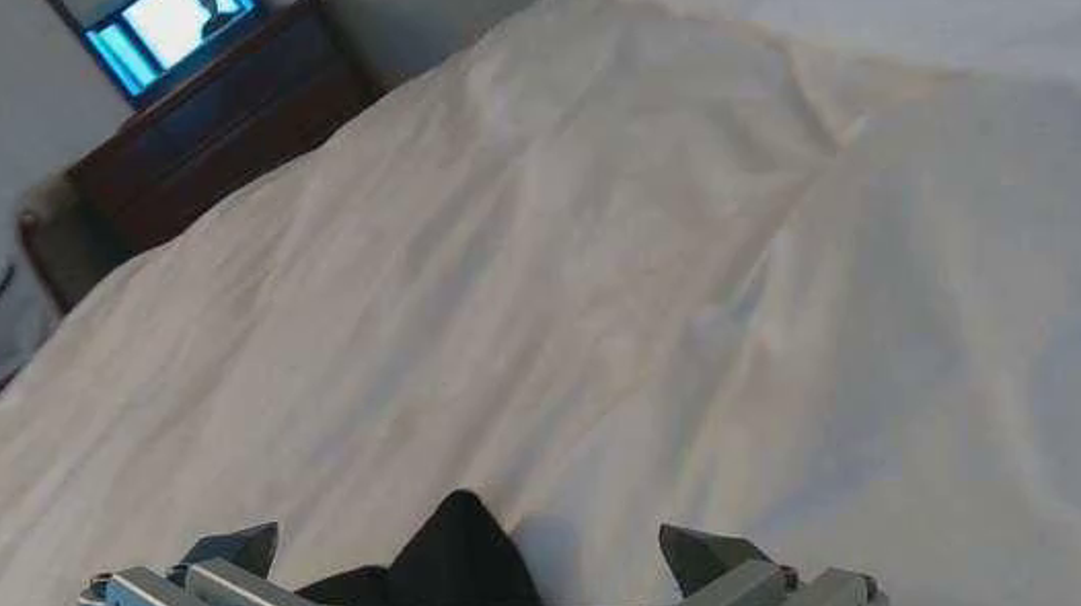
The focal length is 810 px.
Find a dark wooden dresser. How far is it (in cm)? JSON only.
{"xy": [288, 83], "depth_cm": 286.4}
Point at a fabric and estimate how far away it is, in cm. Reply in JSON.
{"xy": [718, 272], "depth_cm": 36.3}
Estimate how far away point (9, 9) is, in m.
3.14
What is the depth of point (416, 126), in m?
1.06
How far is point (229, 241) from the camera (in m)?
1.11
